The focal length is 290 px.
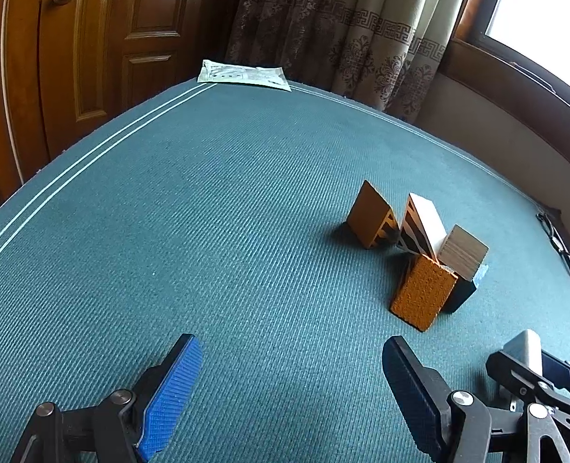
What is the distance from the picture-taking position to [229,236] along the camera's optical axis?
0.18 metres

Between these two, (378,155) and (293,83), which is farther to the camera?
(293,83)

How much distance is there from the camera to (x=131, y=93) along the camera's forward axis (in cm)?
79.6

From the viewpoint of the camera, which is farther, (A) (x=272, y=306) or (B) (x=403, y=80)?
(B) (x=403, y=80)

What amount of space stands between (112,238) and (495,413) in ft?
0.68

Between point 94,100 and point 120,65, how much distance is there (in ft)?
0.46

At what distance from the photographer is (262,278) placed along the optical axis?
0.16m

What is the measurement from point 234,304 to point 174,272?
3.9 cm

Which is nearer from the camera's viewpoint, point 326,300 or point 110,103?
point 326,300

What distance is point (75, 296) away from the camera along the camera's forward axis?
12.5 centimetres

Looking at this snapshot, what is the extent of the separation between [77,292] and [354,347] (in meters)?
0.16

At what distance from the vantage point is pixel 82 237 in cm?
15.3

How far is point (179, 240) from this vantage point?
17.0 cm

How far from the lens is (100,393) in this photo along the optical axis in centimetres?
9.5

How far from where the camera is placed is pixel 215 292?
15.0 cm

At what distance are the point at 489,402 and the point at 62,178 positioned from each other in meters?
0.36

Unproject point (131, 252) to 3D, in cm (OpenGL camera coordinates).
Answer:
(-9.1, -1.1, -15.5)

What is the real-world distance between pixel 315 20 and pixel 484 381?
828mm

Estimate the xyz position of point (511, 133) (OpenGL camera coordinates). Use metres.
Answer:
(0.519, 0.244, -0.492)

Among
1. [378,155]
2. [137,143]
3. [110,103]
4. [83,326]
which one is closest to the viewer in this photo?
[83,326]

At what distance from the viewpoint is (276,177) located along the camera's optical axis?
0.785ft

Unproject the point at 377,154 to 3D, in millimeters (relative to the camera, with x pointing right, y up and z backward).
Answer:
(108, 93, -324)

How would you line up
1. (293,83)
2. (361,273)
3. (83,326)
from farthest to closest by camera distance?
(293,83), (361,273), (83,326)
